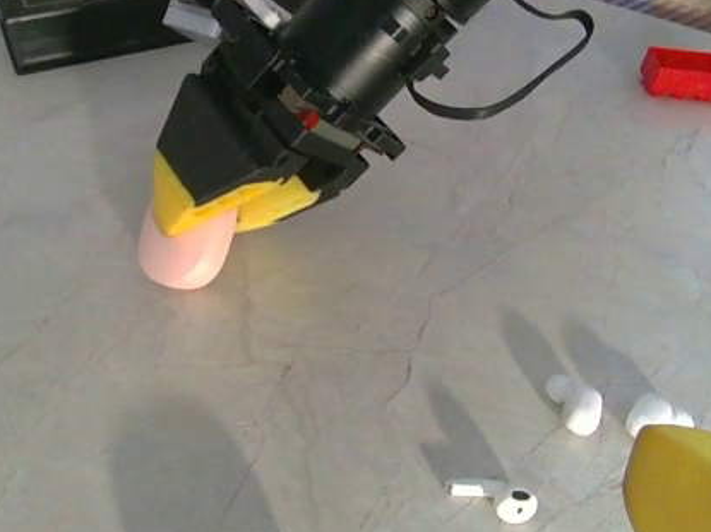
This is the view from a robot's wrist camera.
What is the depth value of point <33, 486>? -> 25.2 centimeters
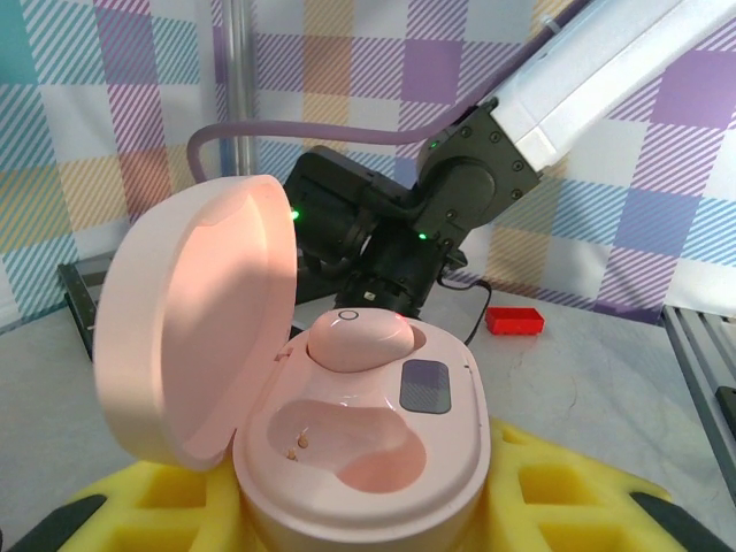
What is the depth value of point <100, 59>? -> 56.4 centimeters
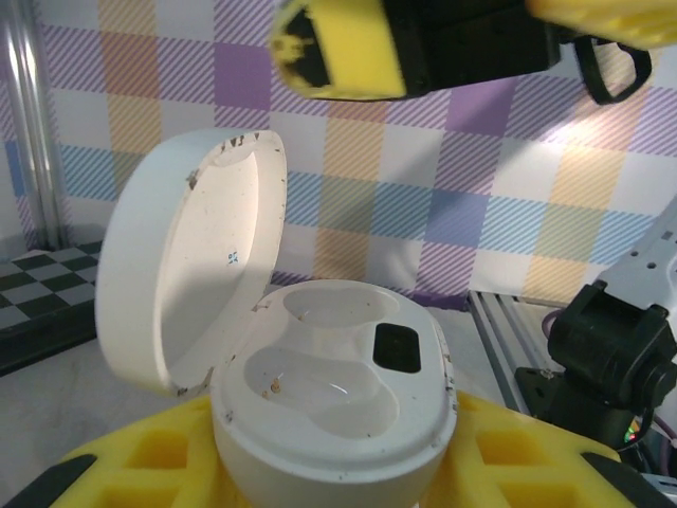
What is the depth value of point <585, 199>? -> 62.8 centimeters
